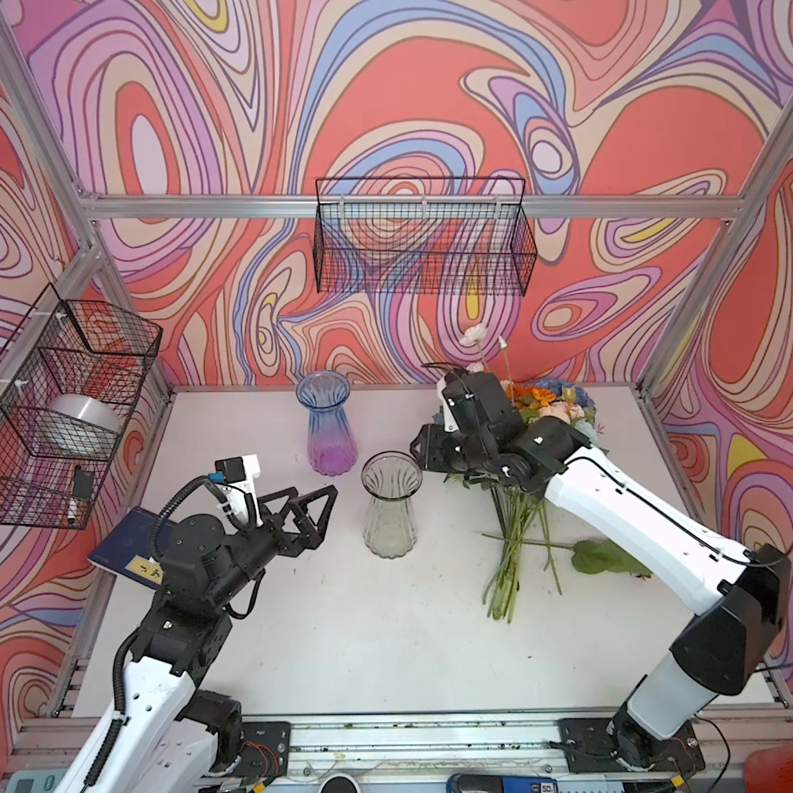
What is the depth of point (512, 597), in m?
0.894
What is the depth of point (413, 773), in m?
0.733
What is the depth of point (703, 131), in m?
0.862
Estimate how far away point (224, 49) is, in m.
0.772
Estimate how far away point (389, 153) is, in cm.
88.3
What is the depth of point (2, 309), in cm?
74.7
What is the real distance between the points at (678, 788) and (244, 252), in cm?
115.8
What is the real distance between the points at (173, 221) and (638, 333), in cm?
103.9
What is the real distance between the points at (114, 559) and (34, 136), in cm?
71.5
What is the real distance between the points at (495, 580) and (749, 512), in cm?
49.2
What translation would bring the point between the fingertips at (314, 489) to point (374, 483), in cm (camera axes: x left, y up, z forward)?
-8.3, -0.2, 12.3
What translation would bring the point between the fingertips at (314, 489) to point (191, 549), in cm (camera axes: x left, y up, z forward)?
10.4, -4.2, -18.7
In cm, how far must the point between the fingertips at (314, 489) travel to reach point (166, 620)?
25.1
